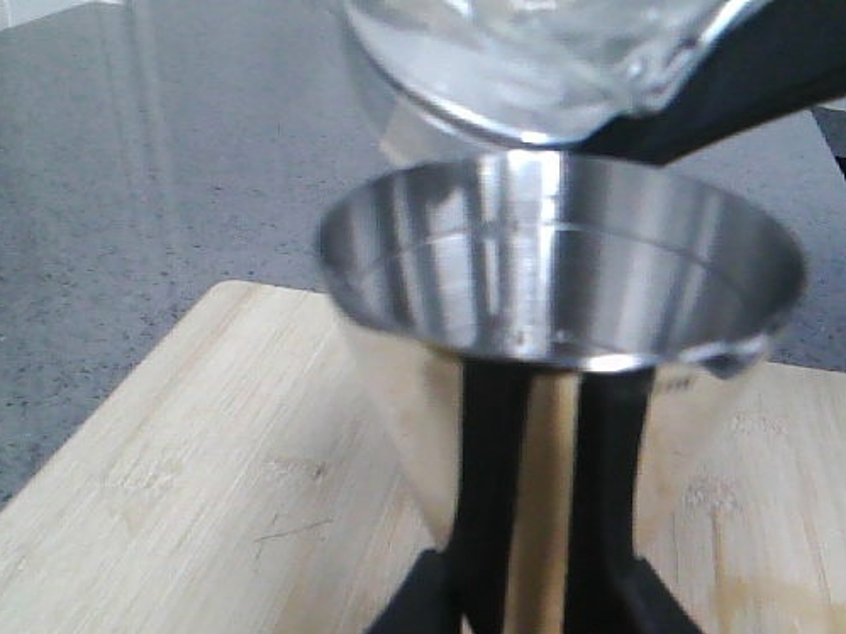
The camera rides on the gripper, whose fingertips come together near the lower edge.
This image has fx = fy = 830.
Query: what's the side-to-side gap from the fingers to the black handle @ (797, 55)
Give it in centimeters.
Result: 3.1 centimeters to the right
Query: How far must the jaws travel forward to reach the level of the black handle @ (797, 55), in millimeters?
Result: 8 millimeters
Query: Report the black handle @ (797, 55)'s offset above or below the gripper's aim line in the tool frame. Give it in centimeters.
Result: 7.2 centimeters up
